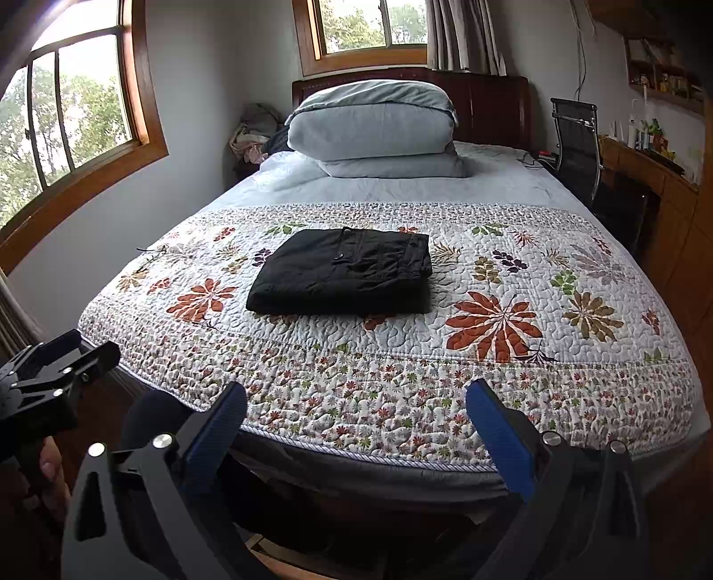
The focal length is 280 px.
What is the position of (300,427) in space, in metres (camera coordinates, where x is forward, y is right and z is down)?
(0.344, -0.074, 0.166)

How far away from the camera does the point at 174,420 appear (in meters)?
0.337

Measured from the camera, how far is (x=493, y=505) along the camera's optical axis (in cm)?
27.5

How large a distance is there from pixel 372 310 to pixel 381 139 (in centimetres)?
83.5

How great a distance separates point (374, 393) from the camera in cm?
36.1

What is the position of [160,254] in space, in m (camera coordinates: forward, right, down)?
(0.774, -0.680, -0.178)

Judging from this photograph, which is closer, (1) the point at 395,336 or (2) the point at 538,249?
(1) the point at 395,336

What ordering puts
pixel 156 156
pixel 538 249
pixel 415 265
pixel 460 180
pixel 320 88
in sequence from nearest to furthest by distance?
pixel 415 265, pixel 538 249, pixel 460 180, pixel 156 156, pixel 320 88

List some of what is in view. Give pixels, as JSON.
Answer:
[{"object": "wooden desk", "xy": [645, 178]}, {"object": "black office chair", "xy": [576, 142]}]

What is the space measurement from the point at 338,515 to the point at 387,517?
133 mm

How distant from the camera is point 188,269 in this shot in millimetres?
681

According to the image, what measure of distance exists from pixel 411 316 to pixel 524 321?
0.200 metres

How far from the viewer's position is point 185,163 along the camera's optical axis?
1.445m

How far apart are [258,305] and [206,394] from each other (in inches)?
7.42

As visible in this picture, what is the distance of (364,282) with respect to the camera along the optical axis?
445 millimetres

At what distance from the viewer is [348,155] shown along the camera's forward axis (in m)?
1.044

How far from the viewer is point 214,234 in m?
0.844

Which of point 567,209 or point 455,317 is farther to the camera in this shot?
point 567,209
